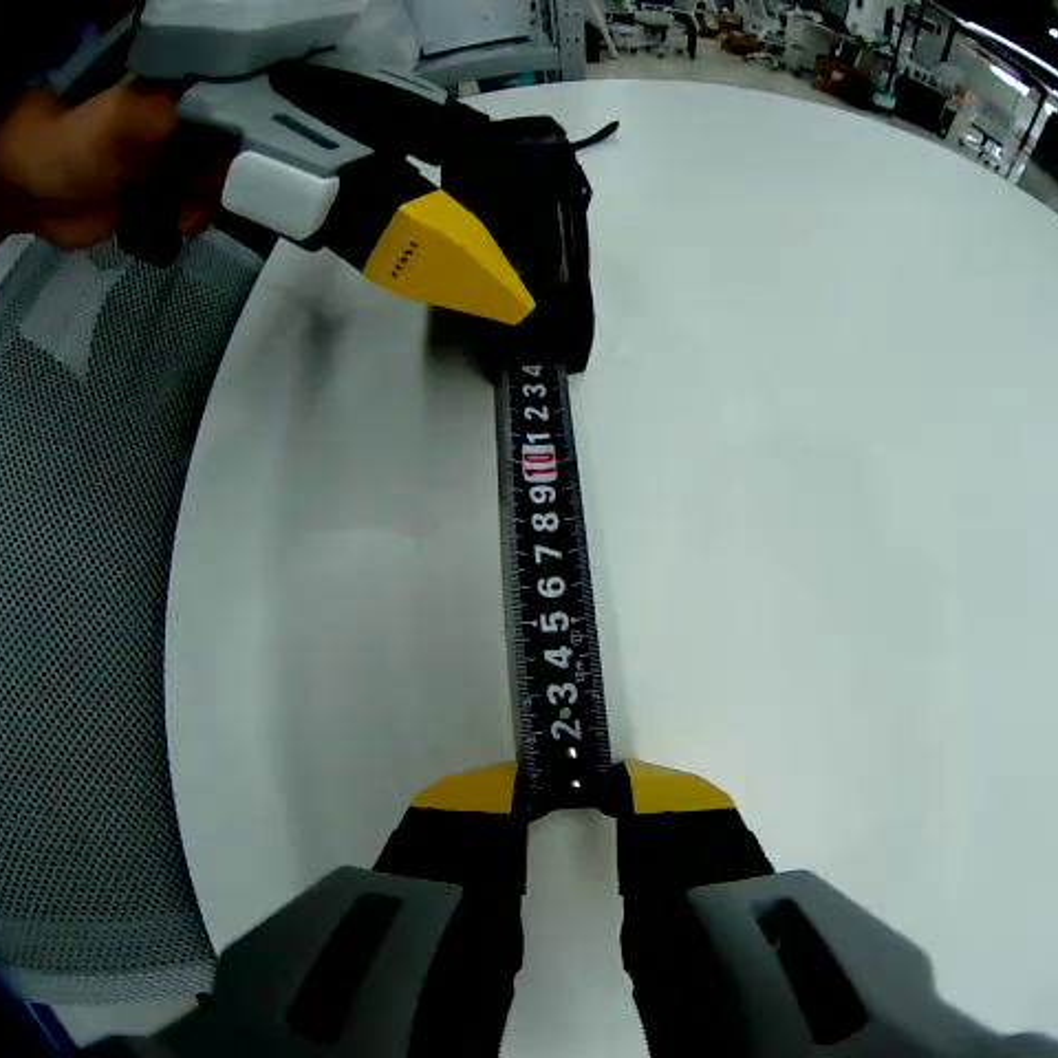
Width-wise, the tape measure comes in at 2.4cm.
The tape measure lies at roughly 12.2cm from the camera.
